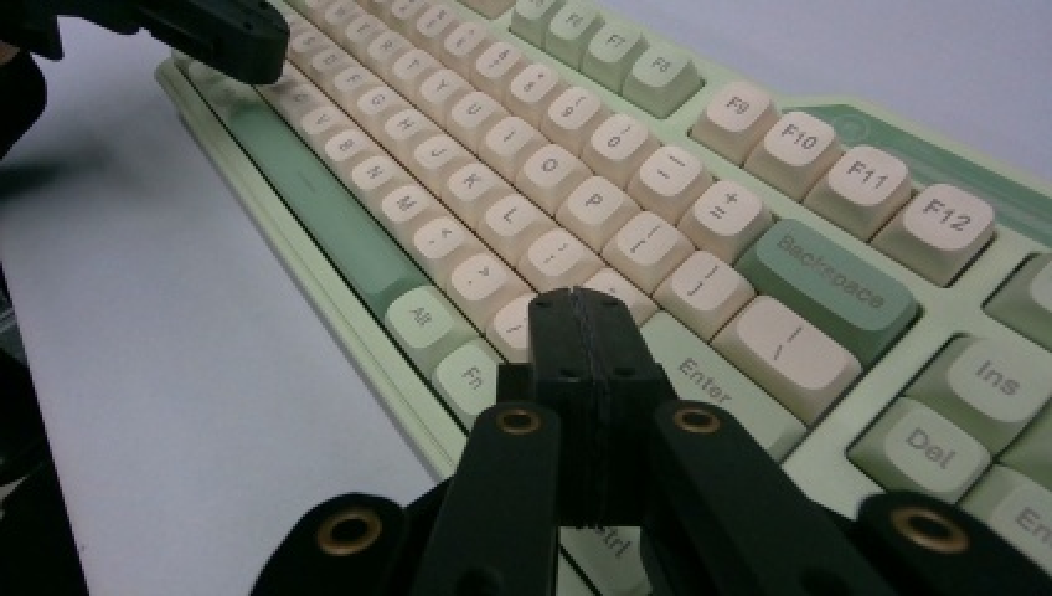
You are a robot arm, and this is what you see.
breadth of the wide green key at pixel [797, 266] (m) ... 0.02
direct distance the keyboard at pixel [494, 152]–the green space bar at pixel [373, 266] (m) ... 0.05
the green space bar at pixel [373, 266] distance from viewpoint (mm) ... 154
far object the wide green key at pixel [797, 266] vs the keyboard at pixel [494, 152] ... keyboard
